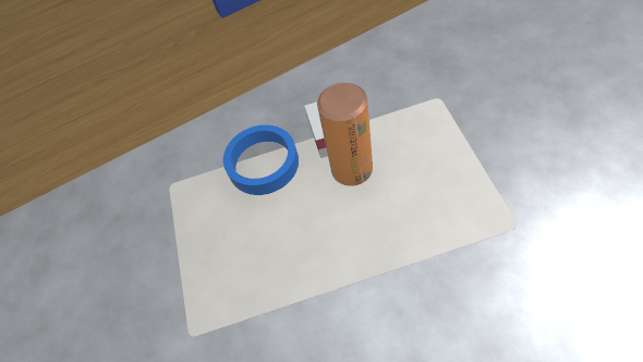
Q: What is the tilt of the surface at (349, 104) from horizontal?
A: 0 deg.
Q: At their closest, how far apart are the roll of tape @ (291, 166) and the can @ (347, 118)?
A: 4cm.
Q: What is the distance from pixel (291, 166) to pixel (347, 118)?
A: 14cm.
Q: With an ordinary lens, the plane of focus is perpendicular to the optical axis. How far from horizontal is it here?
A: 33 deg.
